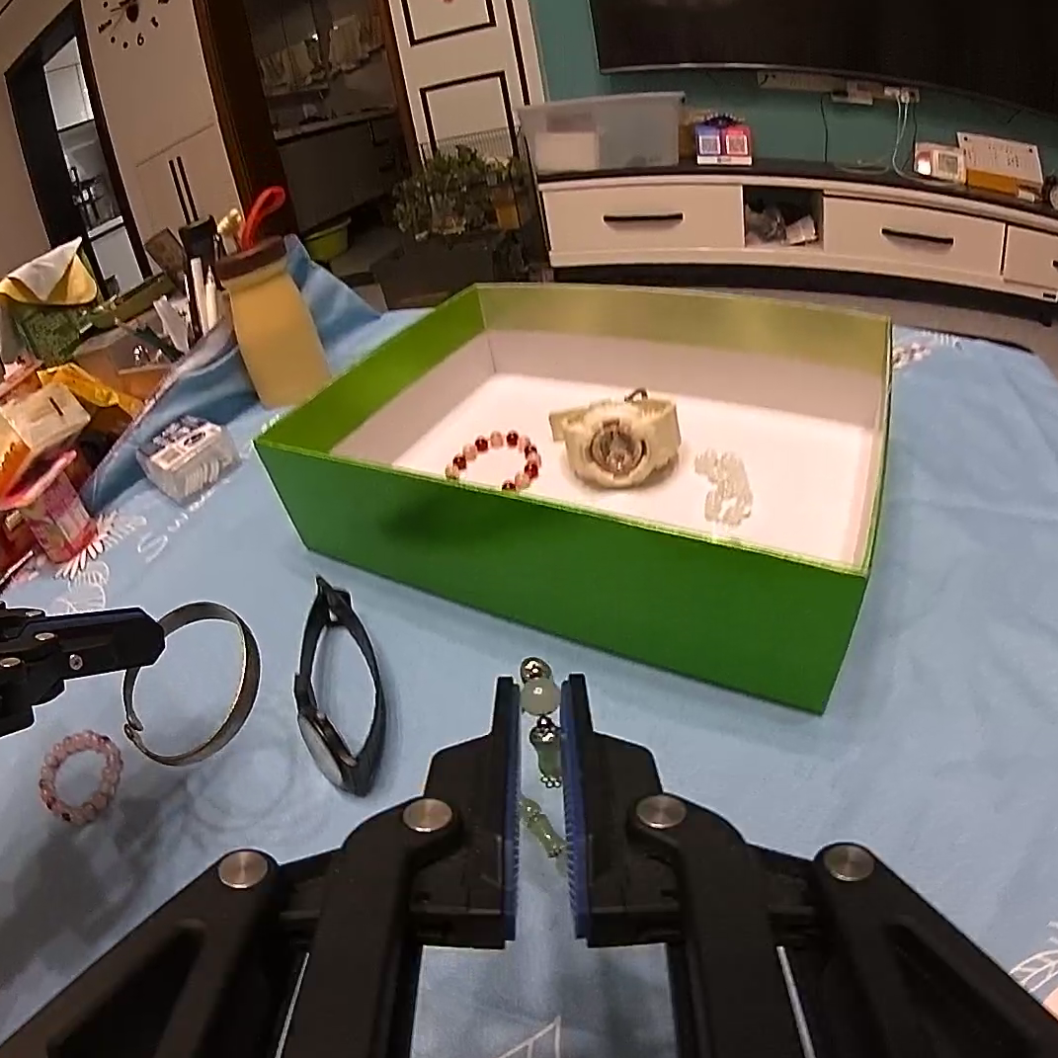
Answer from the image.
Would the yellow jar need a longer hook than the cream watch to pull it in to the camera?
yes
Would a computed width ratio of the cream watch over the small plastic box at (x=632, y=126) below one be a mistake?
no
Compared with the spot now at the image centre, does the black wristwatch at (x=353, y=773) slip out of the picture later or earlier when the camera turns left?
later
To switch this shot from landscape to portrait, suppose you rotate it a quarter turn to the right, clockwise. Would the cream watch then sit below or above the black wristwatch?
below
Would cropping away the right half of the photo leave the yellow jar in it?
yes
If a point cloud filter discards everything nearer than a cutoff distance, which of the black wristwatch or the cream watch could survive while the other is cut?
the cream watch
